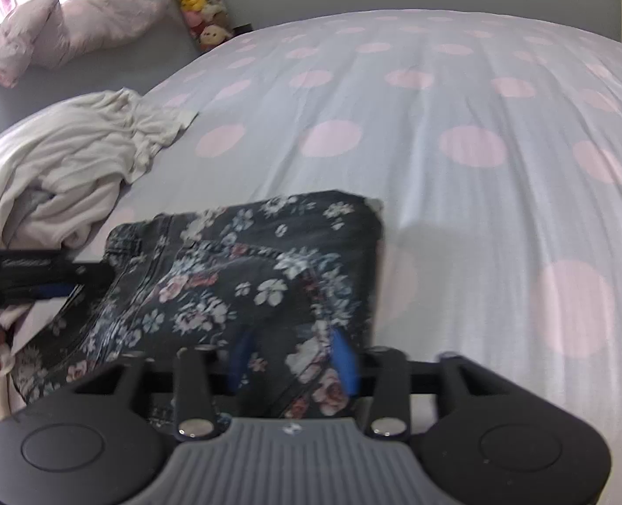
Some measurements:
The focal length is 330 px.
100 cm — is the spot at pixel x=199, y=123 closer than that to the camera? yes
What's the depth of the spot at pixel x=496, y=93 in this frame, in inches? around 13.0 in
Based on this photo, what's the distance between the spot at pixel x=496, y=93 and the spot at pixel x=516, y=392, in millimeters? around 401 mm
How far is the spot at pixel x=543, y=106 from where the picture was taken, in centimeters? around 29.6 cm
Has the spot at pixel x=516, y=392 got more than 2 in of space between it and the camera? yes
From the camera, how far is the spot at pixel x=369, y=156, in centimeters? around 29.6 cm
